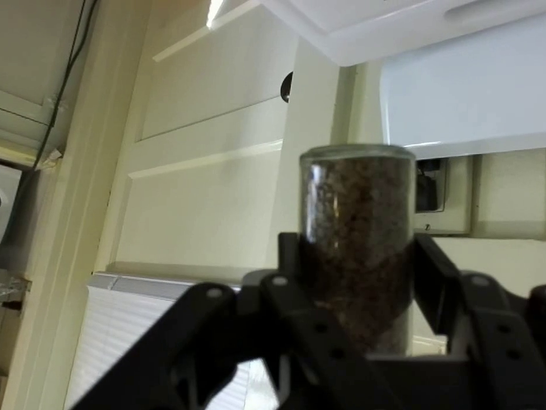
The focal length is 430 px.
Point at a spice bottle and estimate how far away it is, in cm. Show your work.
Position in the image: (359, 206)
Edge pixels: (302, 246), (409, 249)
Span in the image = √((409 − 302)² + (249 − 246)²) = 107 px
True span ≈ 3.8 cm
Distance from the camera = focal length × true span / span in the image = 430 × 3.8 / 107 = 15.3 cm
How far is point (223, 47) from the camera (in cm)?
102.9
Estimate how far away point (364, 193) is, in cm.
14.7
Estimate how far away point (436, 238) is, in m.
0.414
